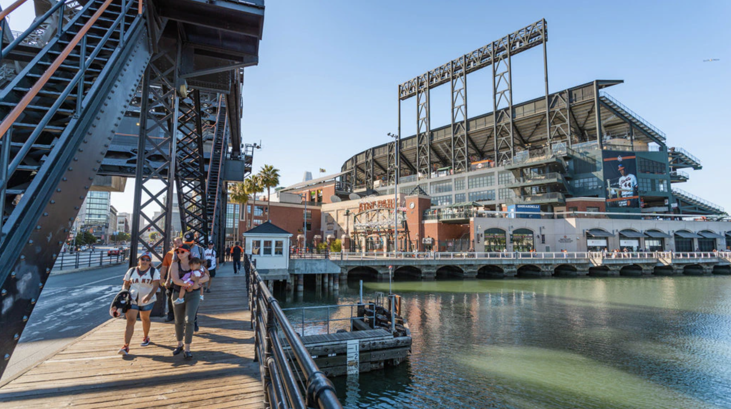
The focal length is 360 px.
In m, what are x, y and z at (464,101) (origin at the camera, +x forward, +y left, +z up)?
(73.44, -20.08, 20.95)

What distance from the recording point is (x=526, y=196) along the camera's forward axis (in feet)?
199

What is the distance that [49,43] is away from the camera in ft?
14.2

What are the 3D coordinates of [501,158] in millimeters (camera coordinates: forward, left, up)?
(70250, -26367, 8928)

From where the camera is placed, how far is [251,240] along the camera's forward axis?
27375 millimetres

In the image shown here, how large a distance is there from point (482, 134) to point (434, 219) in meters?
27.5

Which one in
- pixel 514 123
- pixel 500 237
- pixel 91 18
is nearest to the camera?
pixel 91 18

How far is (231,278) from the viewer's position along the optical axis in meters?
19.6

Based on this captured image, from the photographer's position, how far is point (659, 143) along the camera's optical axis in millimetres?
62125

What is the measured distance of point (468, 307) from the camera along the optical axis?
82.2ft

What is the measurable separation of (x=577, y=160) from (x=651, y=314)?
1716 inches

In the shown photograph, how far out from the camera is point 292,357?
42.5 ft

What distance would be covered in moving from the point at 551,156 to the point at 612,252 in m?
16.8

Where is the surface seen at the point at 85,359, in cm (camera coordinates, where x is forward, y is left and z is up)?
(586, 453, -251)

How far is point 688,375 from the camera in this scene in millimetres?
13211

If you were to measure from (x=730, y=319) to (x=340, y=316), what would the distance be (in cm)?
2354

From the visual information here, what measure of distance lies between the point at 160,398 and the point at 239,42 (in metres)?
8.16

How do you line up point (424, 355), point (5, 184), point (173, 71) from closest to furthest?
point (5, 184) < point (173, 71) < point (424, 355)

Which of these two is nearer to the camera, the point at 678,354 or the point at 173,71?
the point at 173,71

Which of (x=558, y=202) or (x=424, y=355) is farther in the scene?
(x=558, y=202)

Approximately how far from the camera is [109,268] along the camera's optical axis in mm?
34656

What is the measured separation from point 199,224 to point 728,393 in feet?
72.4

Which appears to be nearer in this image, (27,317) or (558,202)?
(27,317)
